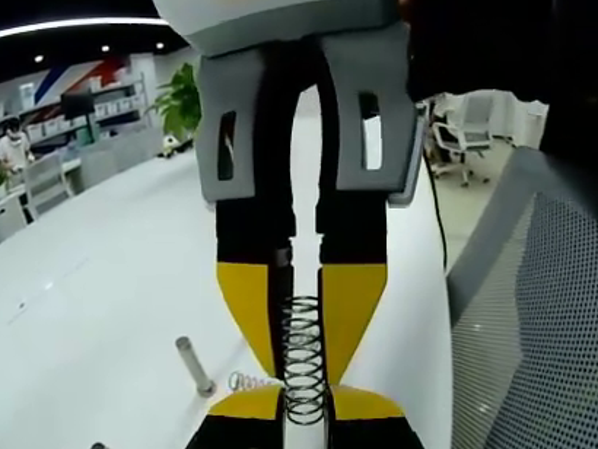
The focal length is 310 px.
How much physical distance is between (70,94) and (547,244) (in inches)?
175.41

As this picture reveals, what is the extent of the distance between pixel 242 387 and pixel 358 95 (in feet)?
0.729

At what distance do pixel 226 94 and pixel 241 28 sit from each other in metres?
0.026

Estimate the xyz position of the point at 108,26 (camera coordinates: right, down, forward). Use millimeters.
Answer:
(-3322, -3486, 3782)

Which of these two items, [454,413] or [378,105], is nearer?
[378,105]

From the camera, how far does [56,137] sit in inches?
145.30

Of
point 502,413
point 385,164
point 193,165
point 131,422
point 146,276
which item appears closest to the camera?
point 385,164

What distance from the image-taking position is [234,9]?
0.261 feet

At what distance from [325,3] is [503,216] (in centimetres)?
25.7

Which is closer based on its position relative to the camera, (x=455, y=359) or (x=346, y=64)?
(x=346, y=64)

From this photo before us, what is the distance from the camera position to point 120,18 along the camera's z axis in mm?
3205

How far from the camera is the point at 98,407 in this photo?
19.5 centimetres

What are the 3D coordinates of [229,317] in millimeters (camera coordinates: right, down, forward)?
(-71, 94, 300)

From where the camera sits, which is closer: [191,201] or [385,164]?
[385,164]

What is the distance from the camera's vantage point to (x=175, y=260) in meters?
0.422

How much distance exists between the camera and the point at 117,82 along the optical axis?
4.794 m

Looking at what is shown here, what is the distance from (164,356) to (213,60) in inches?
10.10

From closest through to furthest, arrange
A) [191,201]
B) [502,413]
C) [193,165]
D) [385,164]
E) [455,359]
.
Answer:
[385,164] < [502,413] < [455,359] < [191,201] < [193,165]

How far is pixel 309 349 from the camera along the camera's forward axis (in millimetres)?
106

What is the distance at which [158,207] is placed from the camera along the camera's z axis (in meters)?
0.658

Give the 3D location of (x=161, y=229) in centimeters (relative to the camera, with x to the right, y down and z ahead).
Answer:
(-25.8, 0.7, 53.8)

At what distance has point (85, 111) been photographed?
10.409 ft

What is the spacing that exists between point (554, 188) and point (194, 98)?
2.564 ft
